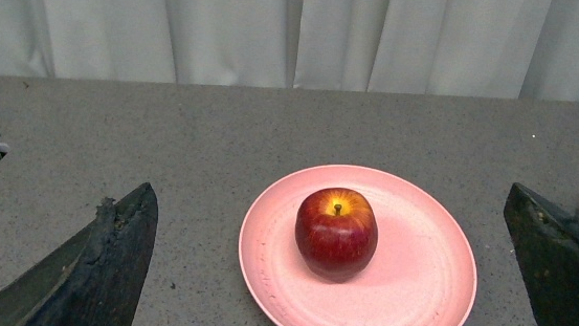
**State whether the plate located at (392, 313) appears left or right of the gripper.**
right

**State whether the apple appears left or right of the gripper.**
right

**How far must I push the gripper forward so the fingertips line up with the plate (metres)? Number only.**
0.158

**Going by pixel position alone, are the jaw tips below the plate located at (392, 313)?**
no

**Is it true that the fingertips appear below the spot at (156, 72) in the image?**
yes

